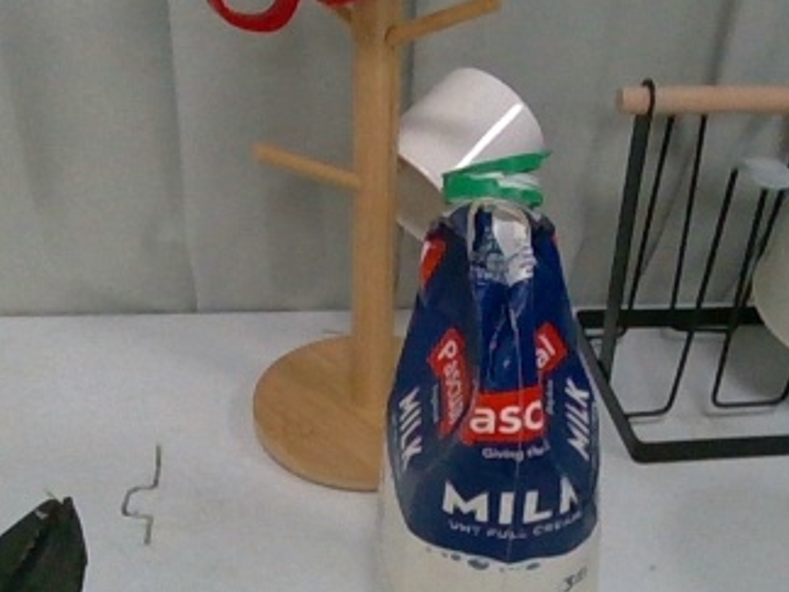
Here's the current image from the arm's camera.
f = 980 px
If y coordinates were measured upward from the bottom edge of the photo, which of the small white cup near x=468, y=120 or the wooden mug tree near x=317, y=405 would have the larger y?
The small white cup.

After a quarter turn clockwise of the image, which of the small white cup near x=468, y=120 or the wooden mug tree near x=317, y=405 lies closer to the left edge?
The wooden mug tree.

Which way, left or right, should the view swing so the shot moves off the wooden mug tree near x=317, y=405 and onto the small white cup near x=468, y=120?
Right.

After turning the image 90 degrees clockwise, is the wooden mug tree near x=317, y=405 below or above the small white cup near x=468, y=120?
Above.

